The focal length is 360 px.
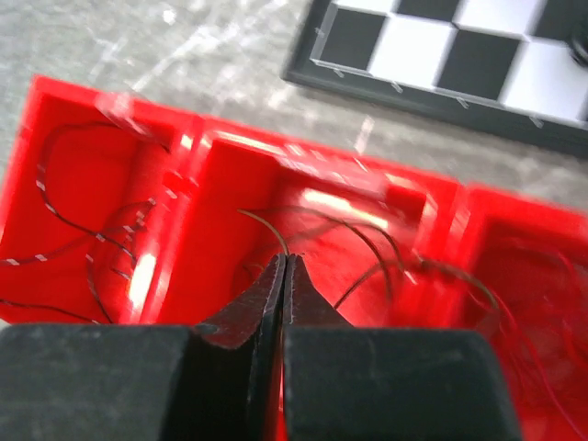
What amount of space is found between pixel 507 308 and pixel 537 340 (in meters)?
0.025

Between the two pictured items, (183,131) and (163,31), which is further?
(163,31)

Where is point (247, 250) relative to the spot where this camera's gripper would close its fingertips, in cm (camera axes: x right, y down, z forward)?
(-2.9, 0.2, 8.2)

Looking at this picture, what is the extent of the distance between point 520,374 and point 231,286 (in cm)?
16.7

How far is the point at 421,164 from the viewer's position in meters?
0.212

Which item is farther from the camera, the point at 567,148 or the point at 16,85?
the point at 16,85

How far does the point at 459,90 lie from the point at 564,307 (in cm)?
12.2

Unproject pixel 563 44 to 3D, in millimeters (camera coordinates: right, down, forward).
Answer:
(128, -85, 174)

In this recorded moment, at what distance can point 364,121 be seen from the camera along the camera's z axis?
0.737ft

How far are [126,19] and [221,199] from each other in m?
0.213

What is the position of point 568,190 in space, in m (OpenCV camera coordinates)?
(0.140, -0.015, 0.188)

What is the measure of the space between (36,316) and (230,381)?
263 millimetres

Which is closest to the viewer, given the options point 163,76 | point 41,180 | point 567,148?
point 567,148

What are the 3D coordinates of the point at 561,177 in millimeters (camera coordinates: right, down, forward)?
(138, -22, 189)

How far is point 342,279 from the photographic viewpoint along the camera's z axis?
22.0cm

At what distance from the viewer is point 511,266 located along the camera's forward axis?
0.186 m

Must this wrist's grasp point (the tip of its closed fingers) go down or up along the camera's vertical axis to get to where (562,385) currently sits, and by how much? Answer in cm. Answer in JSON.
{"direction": "down", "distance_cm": 6.5}

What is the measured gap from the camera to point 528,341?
0.184 m

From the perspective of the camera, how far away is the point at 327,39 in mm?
214

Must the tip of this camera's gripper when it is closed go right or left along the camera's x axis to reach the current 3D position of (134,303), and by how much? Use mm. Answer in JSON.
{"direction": "left", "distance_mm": 76}

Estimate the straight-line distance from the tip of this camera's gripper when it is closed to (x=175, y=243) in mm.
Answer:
58

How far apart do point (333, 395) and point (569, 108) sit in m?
0.202

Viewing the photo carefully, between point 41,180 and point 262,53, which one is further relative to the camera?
point 262,53

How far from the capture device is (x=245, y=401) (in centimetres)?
5.8

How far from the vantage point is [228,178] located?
0.187 meters

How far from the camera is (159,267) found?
172 mm

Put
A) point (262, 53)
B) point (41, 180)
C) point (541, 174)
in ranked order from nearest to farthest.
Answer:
point (541, 174), point (41, 180), point (262, 53)
